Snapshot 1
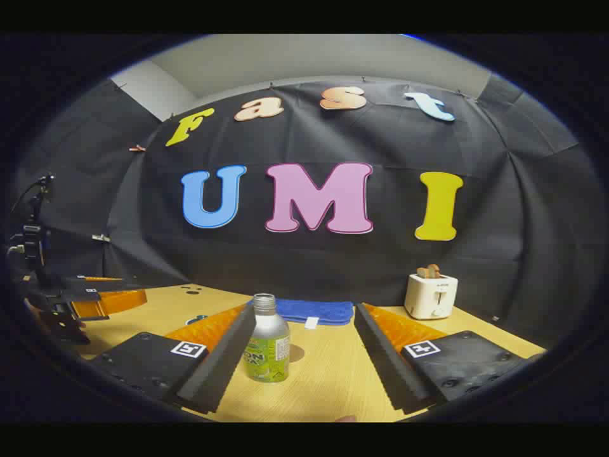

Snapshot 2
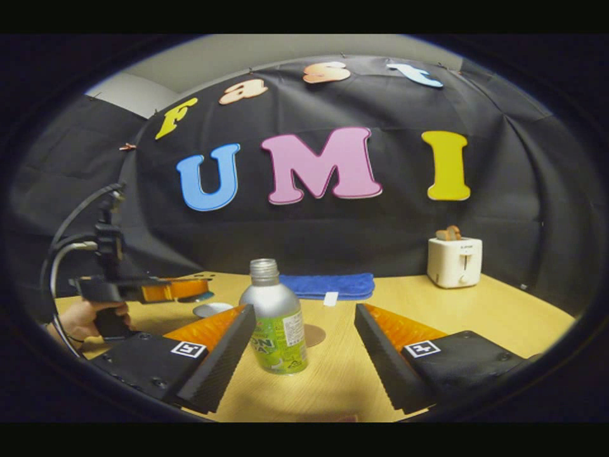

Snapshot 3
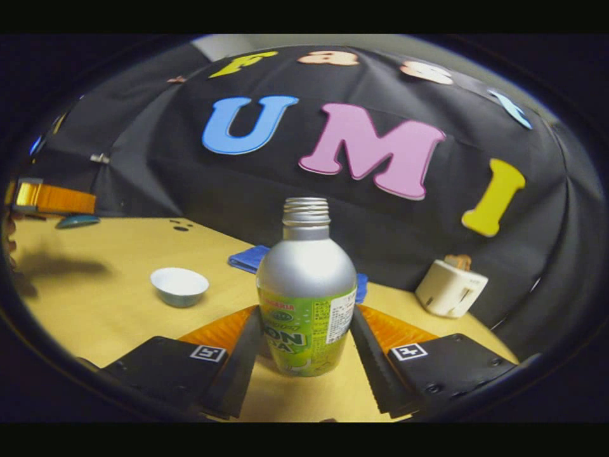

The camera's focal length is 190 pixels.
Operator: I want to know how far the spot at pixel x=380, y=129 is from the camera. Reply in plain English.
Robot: From the lens, the spot at pixel x=380, y=129 is about 0.435 metres away.
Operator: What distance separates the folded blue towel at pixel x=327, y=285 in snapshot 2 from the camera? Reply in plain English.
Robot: Relative to the camera, the folded blue towel at pixel x=327, y=285 in snapshot 2 sits at a depth of 0.526 metres.
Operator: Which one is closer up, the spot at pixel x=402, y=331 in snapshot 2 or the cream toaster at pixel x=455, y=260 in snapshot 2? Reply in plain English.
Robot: Comparing the spot at pixel x=402, y=331 in snapshot 2 and the cream toaster at pixel x=455, y=260 in snapshot 2, the smaller distance from the camera belongs to the spot at pixel x=402, y=331 in snapshot 2.
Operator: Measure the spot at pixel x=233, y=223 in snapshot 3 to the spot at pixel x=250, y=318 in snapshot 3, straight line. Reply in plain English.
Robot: The spot at pixel x=233, y=223 in snapshot 3 and the spot at pixel x=250, y=318 in snapshot 3 are 0.570 metres apart.
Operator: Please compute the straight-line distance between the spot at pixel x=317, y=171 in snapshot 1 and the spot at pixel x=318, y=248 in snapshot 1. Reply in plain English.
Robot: The Euclidean distance from the spot at pixel x=317, y=171 in snapshot 1 to the spot at pixel x=318, y=248 in snapshot 1 measures 0.297 metres.
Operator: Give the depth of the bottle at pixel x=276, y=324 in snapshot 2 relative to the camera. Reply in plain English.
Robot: The depth at the bottle at pixel x=276, y=324 in snapshot 2 is 0.173 metres.
